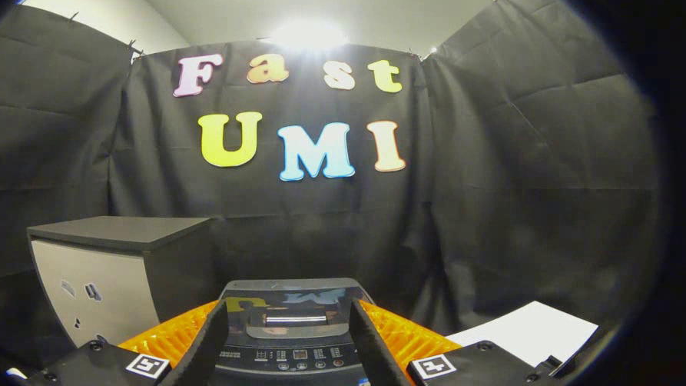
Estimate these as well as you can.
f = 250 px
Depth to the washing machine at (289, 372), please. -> 25.4 cm
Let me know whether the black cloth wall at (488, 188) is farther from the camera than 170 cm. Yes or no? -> no
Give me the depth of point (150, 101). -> 94.4 cm
